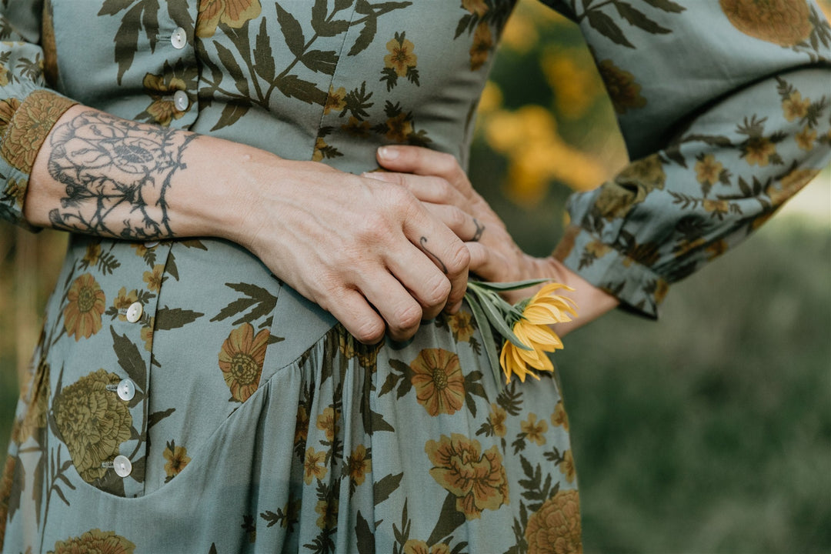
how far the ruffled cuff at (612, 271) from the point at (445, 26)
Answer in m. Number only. 0.194
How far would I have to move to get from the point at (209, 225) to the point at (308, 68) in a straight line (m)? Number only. 0.093
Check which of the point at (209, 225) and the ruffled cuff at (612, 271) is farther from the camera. ruffled cuff at (612, 271)
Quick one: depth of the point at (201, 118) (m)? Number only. 0.555
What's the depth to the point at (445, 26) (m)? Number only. 0.550
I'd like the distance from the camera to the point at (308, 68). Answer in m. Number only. 0.537
